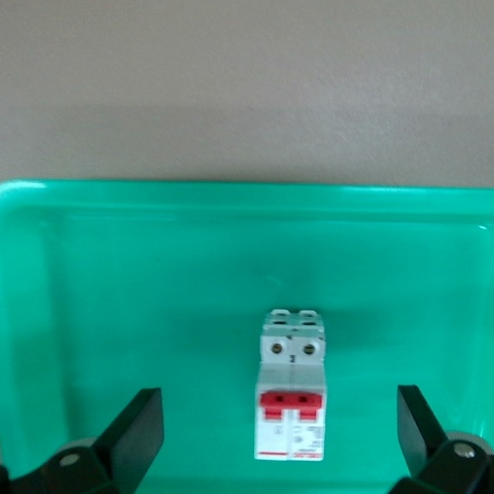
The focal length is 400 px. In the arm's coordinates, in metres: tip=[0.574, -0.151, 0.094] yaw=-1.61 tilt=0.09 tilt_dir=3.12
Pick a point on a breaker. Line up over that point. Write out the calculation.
Breaker: at (294, 400)
Going straight down, the gripper lands at: (285, 326)
Error right in the image: about 0.005 m
Error up in the image: about -0.026 m
Image right, in the arm's axes = (cos(yaw), sin(yaw)) = (cos(-1.61), sin(-1.61)) = (-0.039, -0.999)
Image up, in the arm's axes = (-sin(yaw), cos(yaw)) = (0.999, -0.039)
Move = error right * image right + error up * image up = 0.005 * (-0.039, -0.999) + (-0.026) * (0.999, -0.039) = (-0.026, -0.004) m
New position = tip + move = (0.574, -0.151) + (-0.026, -0.004) = (0.548, -0.155) m
Length of the move = sqrt((-0.026)^2 + (-0.004)^2) = 0.026 m
Lined up to begin with (within 0.02 m)? 0.026 >= 0.02, so no
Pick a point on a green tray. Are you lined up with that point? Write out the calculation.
Green tray: at (47, 268)
Going straight down, the gripper lands at: (285, 326)
Error right in the image: about -0.151 m
Error up in the image: about 0.030 m
Image right, in the arm's axes = (cos(yaw), sin(yaw)) = (cos(-1.61), sin(-1.61)) = (-0.039, -0.999)
Image up, in the arm's axes = (-sin(yaw), cos(yaw)) = (0.999, -0.039)
Move = error right * image right + error up * image up = -0.151 * (-0.039, -0.999) + 0.030 * (0.999, -0.039) = (0.036, 0.150) m
New position = tip + move = (0.574, -0.151) + (0.036, 0.150) = (0.610, -0.001) m
Length of the move = sqrt(0.036^2 + 0.150^2) = 0.154 m
Lined up (within 0.02 m)? 0.154 >= 0.02, so no
